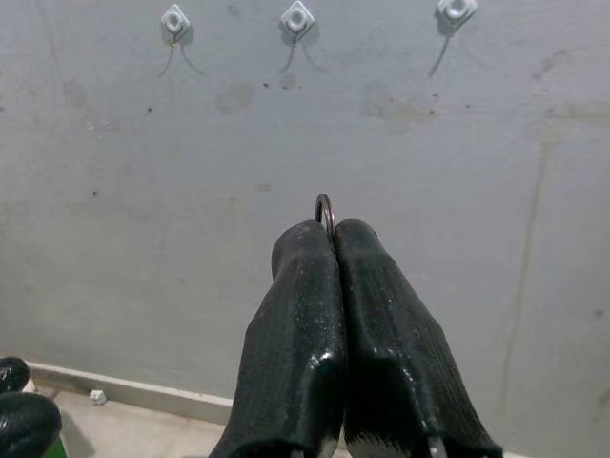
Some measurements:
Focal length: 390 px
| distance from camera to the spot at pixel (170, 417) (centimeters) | 103.6 |
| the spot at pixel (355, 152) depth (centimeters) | 68.3 |
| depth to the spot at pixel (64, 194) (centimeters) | 87.7 |
